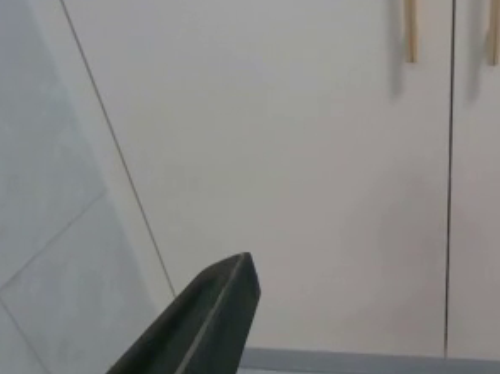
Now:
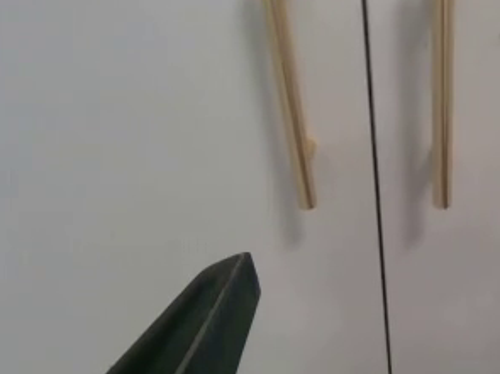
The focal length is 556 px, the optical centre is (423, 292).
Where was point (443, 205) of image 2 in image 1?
[493, 62]
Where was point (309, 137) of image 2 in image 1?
[417, 20]
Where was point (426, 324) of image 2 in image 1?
[477, 163]
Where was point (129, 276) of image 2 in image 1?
[295, 115]
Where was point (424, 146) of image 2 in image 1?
[484, 28]
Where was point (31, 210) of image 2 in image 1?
[247, 65]
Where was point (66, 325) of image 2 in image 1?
[248, 152]
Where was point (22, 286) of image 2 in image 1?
[228, 120]
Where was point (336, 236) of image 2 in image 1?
[426, 90]
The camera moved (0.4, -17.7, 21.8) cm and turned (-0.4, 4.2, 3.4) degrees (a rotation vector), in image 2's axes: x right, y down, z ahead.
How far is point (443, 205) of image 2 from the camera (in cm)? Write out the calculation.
In image 1: (493, 62)
Lens distortion: small
With the camera's turn undone = (493, 62) rotated by (0.4, -4.2, -3.4) degrees = (438, 56)
Parallax in y = 56 - 205 = -149 px
Pixels from centre = 56 - 292 = -236 px
Depth = (focal length * move down - pixels from centre * move ahead) / parallax = (556 * (-17.7) - (-236) * 21.8) / (-149) = (-9841.2 - (-5144.8)) / (-149) = -4696.4 / (-149) = 31.5 cm
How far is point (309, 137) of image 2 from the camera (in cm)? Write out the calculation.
In image 1: (417, 20)
Lens distortion: small
With the camera's turn undone = (417, 20) rotated by (0.4, -4.2, -3.4) degrees = (360, 16)
Parallax in y = 16 - 137 = -121 px
Pixels from centre = 16 - 292 = -276 px
Depth = (focal length * move down - pixels from centre * move ahead) / parallax = (556 * (-17.7) - (-276) * 21.8) / (-121) = (-9841.2 - (-6016.8)) / (-121) = -3824.4 / (-121) = 31.6 cm
